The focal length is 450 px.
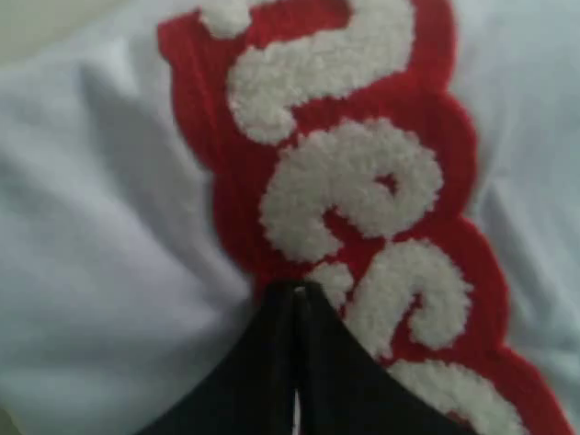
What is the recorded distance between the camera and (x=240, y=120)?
0.111 meters

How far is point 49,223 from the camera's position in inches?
4.02

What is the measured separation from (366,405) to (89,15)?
0.123 metres

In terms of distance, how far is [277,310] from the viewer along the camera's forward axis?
100 mm

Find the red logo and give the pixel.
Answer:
(363, 180)

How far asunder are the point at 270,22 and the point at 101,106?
47mm

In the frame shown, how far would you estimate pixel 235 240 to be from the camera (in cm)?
11.4

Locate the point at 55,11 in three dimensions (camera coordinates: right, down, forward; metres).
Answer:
(-0.066, -0.058, 0.126)

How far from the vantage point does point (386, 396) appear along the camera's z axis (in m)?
0.069

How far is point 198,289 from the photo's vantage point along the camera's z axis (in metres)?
0.111

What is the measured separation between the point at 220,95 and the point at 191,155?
0.017 metres

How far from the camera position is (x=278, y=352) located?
85mm

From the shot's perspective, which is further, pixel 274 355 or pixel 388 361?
pixel 388 361

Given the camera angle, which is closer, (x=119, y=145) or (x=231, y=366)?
(x=231, y=366)

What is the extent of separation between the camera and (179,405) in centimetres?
6.9

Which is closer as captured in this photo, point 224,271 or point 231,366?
point 231,366

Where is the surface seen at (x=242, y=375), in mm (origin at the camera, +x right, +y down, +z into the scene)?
(-8, 26, 77)

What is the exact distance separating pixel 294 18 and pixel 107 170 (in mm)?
60
